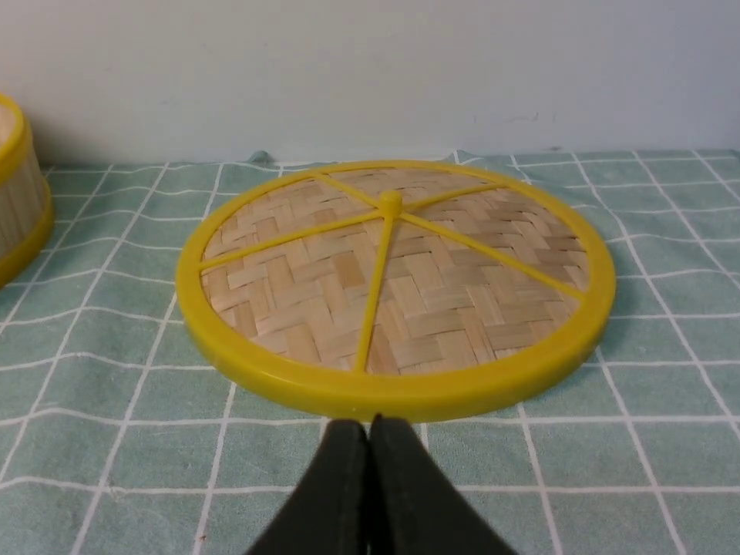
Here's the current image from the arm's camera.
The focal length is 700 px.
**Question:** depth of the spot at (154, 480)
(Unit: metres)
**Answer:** 0.29

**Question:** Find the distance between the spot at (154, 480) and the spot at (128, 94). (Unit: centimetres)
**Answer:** 33

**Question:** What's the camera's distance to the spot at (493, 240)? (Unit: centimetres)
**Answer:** 39

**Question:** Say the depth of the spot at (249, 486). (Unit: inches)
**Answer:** 11

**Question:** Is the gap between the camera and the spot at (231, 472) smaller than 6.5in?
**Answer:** No

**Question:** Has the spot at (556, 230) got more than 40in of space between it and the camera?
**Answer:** No

